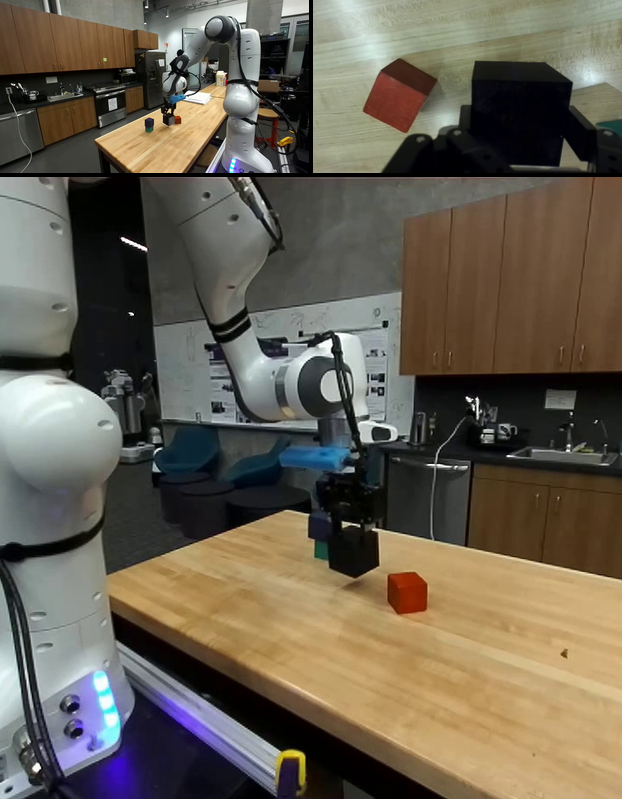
Question: How far is it from the black block at pixel [522, 99] over to the surface at [560, 142]?
A: 4 centimeters
B: 2 centimeters
Answer: A

Question: Need depth of the black block at pixel [522, 99] from the camera.
A: 14 centimeters
B: 7 centimeters
C: 5 centimeters
D: 10 centimeters
Answer: A

Question: depth check: the surface at [362, 57] vs the surface at [560, 142], which is farther
A: the surface at [362, 57]
B: the surface at [560, 142]
Answer: A

Question: Given 20 centimeters, is the surface at [368, 153] nearer the camera than that?
A: Yes
B: No
Answer: B

Question: At what distance from the camera does the surface at [367, 80] appear?
A: 27 centimeters
B: 14 centimeters
C: 7 centimeters
D: 4 centimeters
Answer: A

Question: Range to the surface at [510, 85]?
A: 26 centimeters
B: 14 centimeters
C: 49 centimeters
Answer: B

